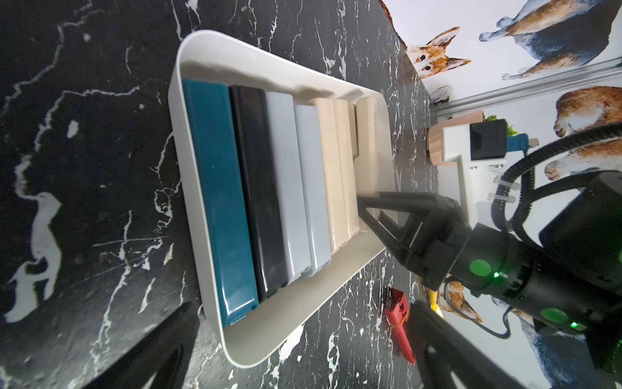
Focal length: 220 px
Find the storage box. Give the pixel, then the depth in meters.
[270, 337], 0.148 m
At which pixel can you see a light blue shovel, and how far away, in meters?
light blue shovel not visible
